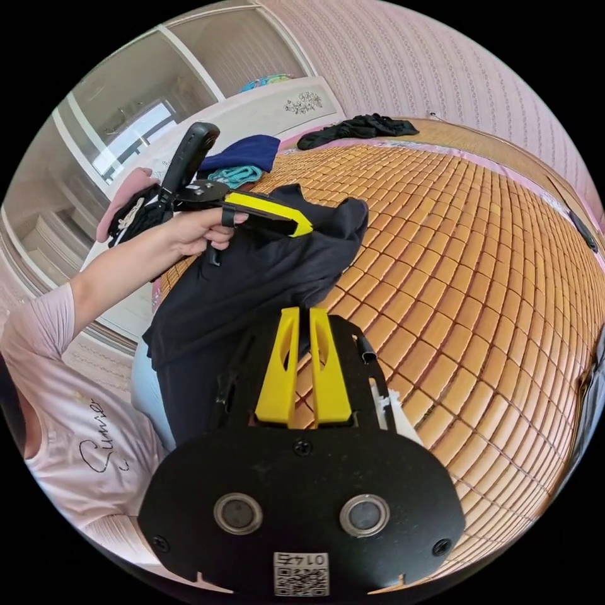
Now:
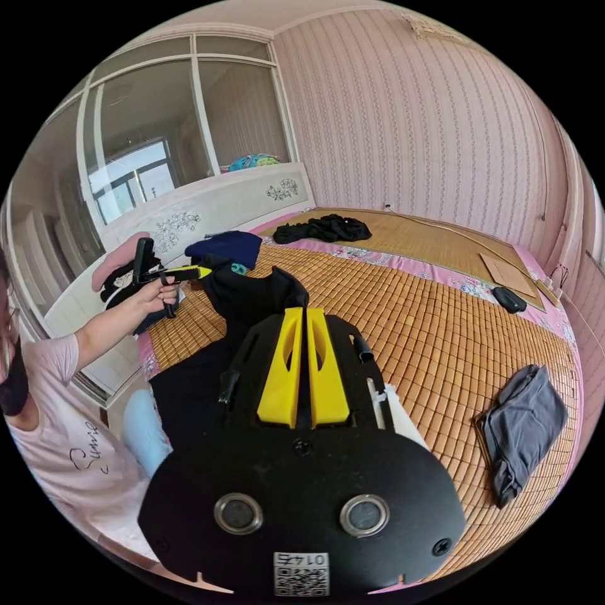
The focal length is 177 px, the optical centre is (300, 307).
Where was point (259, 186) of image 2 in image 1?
[275, 103]
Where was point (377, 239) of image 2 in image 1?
[427, 136]
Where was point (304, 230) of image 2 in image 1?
[333, 131]
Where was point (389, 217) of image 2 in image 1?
[436, 123]
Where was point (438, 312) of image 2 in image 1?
[526, 209]
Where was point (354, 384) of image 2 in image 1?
on the gripper
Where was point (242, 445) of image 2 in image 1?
on the gripper
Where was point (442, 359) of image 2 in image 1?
[549, 270]
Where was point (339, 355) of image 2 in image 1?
on the gripper
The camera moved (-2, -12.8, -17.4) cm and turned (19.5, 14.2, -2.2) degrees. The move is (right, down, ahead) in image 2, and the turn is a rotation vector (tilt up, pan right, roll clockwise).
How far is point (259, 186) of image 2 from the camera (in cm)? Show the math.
In image 1: (275, 103)
Lens distortion: too large to triangulate
Depth: about 131.1 cm
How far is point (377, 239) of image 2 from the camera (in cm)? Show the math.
In image 1: (427, 136)
Lens distortion: too large to triangulate
Depth: about 94.1 cm
